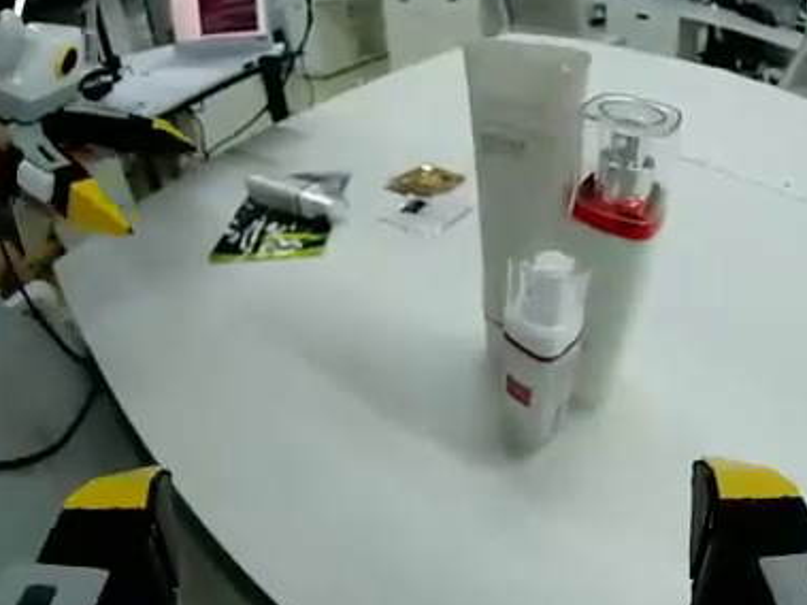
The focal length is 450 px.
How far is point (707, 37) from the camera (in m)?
2.42
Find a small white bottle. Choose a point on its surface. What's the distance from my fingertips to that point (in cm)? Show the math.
Where the fingertips would meet: pixel (468, 459), depth ~ 12.8 cm
Small white bottle: pixel (546, 292), depth ~ 16.6 cm
Forward = object depth - fingertip depth = 16.6 - 12.8 = 3.8 cm
Right of the fingertips ~ 3.2 cm
Down from the fingertips ~ -4.9 cm
Total distance = sqrt(forward**2 + right**2 + down**2) = sqrt(3.8**2 + 3.2**2 + (-4.9)**2) = 7.0 cm
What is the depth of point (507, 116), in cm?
18.6
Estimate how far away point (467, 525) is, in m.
0.20
